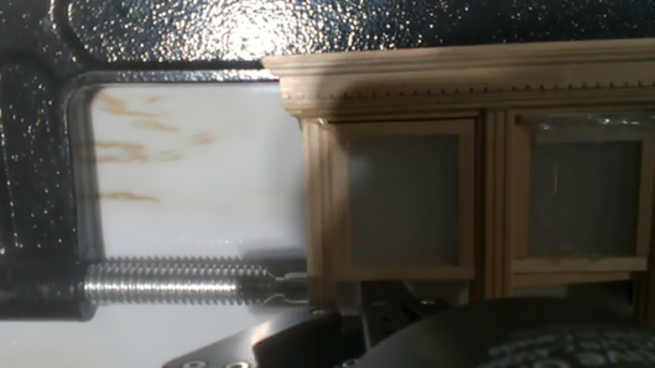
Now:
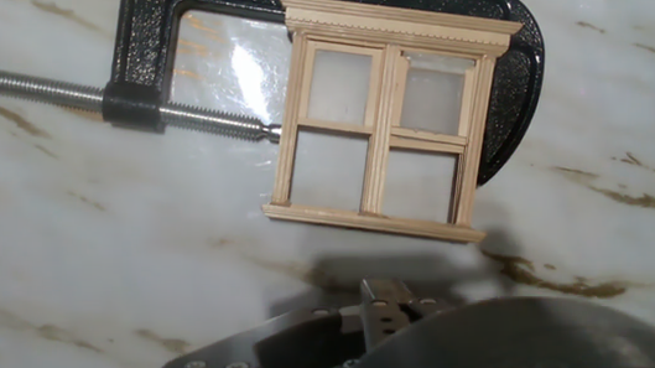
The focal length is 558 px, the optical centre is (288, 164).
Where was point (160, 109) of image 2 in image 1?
[85, 287]
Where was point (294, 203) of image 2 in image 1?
out of view
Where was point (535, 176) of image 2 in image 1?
out of view
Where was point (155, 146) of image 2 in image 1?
[99, 325]
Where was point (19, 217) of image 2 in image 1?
out of view
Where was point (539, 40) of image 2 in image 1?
out of view
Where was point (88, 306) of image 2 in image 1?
out of view
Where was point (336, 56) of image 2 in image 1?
[387, 142]
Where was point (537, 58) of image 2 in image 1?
out of view
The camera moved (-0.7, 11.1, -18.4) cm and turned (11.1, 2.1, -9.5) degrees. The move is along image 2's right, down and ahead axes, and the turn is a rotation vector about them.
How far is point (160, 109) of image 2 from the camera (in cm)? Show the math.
In image 1: (85, 287)
Lens distortion: small
Corrected for the turn = (85, 287) rotated by (-11.1, -2.1, 9.5) degrees = (20, 368)
Parallax in y = 368 − 109 = 259 px
Pixels from centre = 368 − 164 = 204 px
Depth = (focal length × move down − pixels from centre × move ahead) ÷ parallax = (558 × 11.1 − 204 × (-18.4)) ÷ 259 = (6193.8 − (-3753.6)) ÷ 259 = 9947.4 ÷ 259 = 38.4 cm
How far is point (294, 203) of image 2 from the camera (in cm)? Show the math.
In image 1: out of view, so can't triangulate
Depth by eye ≈ 39.4 cm
